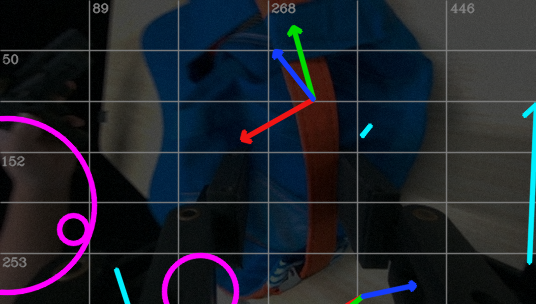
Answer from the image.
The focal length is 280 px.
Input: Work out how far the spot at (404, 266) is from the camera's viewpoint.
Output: 6.6 centimetres
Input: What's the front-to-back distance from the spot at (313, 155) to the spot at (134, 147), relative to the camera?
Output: 27.3 centimetres
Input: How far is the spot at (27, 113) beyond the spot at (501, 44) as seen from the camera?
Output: 19.2 centimetres
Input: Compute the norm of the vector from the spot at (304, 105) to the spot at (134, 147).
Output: 33.4 centimetres
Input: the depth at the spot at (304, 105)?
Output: 8.8 centimetres
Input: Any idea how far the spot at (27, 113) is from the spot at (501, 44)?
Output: 38.4 centimetres
